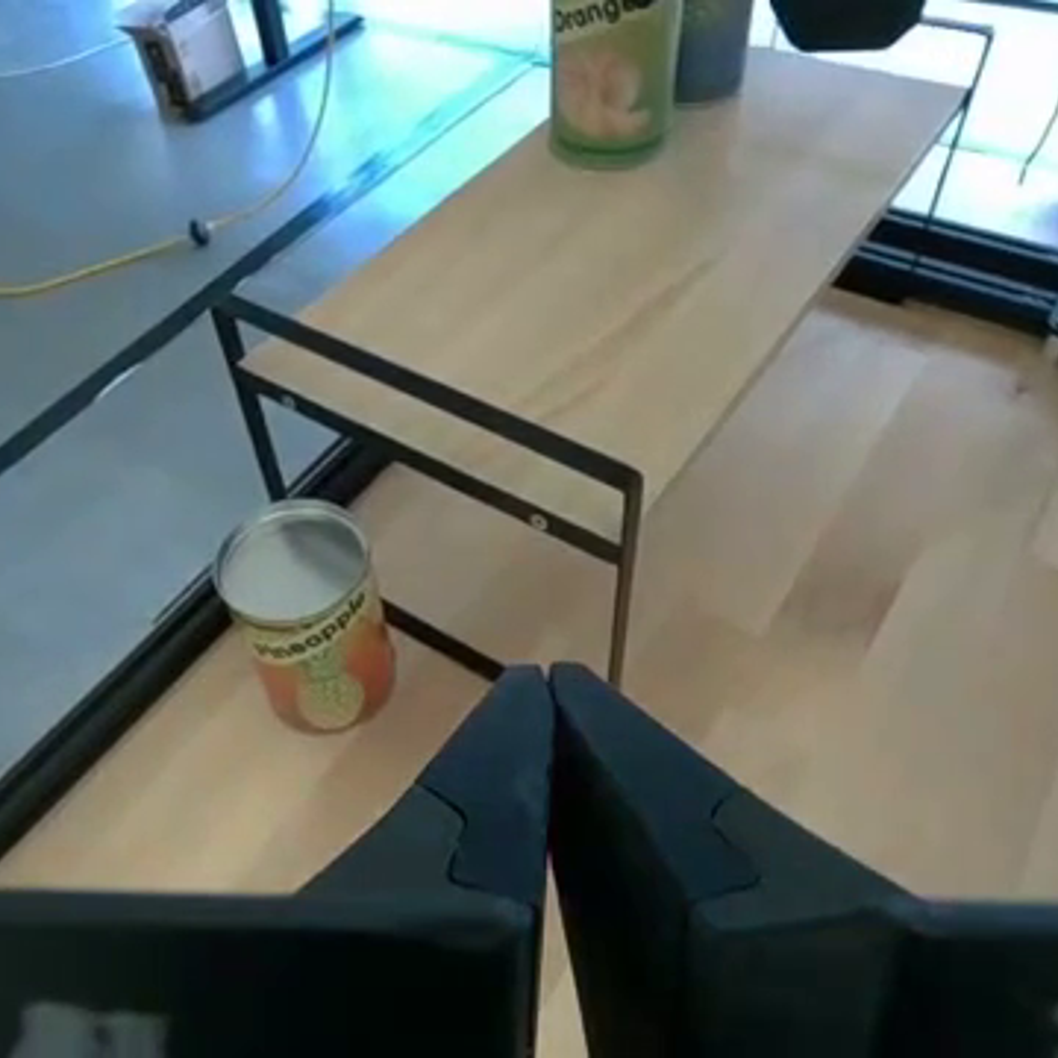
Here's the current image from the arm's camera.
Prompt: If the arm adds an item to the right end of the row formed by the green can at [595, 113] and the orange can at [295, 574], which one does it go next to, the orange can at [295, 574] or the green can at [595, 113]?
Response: the green can

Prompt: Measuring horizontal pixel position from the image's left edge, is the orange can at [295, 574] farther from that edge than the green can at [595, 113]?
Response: no

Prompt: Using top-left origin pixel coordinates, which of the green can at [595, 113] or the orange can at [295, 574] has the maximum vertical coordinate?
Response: the orange can

